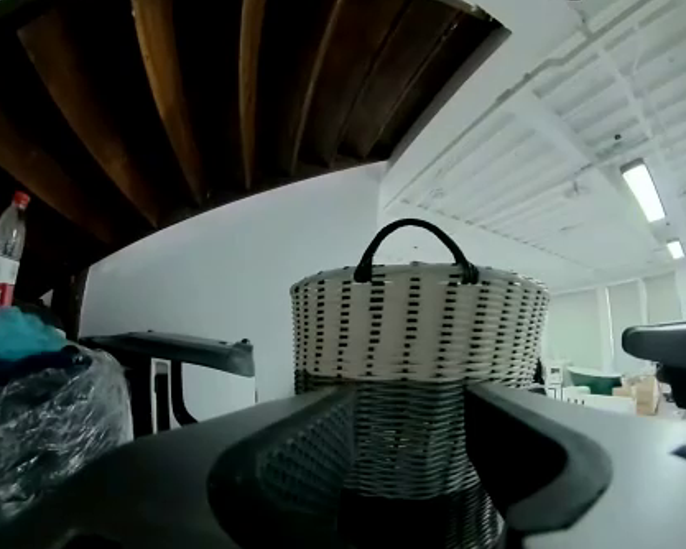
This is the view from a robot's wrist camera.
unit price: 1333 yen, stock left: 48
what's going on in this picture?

a black gripper is reaching around a woven container in white, grey and black, in a room with white walls and dark wooden beams overhead.

What depth does the camera see the basket near x=418, y=326 at?

Approx. 26 centimeters

In this photo, does the surface at x=336, y=188 lie less than 86 centimeters from the point the shot was taken from? Reply YES or NO.

NO

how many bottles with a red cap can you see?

just one

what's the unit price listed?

the unit price is 1333 yen.

Can you tell me which is farther away, the surface at x=323, y=79 or the surface at x=611, y=217?

The surface at x=611, y=217

